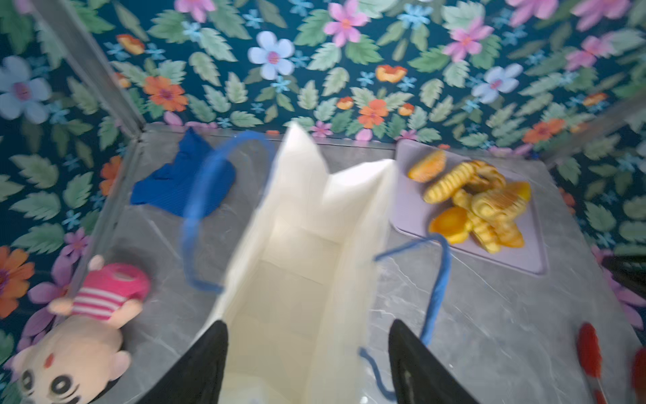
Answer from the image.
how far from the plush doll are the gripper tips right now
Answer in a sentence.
It's 0.387 m.

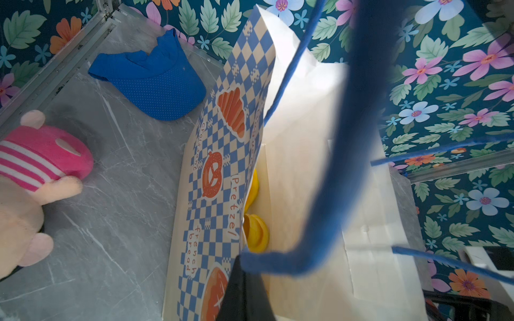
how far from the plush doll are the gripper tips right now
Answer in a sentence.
It's 0.281 m.

